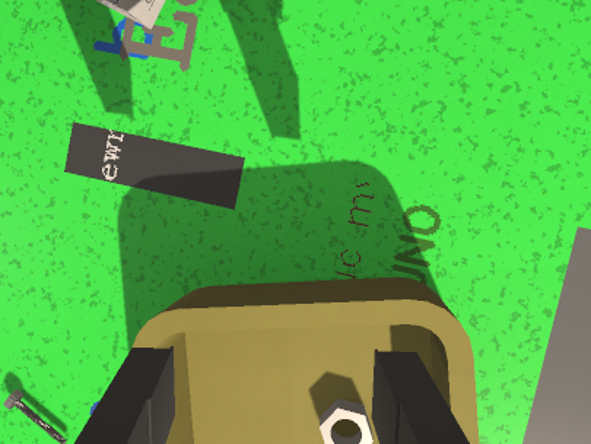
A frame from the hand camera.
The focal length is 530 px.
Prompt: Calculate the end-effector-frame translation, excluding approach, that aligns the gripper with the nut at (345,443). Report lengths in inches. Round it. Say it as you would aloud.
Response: right one inch and down two inches

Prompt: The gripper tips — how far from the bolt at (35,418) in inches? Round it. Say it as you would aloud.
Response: five inches

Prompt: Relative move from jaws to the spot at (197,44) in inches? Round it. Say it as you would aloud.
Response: left one inch, up three inches and forward three inches

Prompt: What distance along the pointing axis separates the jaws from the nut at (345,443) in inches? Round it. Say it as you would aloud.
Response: two inches

